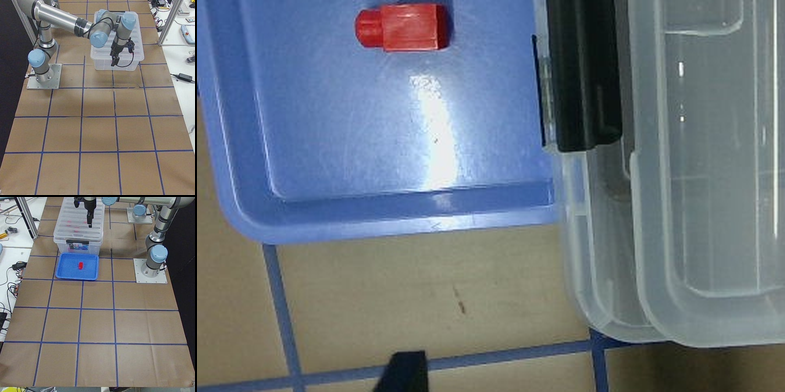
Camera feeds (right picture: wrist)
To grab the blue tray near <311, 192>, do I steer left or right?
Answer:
Left
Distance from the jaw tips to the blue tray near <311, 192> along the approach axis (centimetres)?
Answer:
About 31.5 centimeters
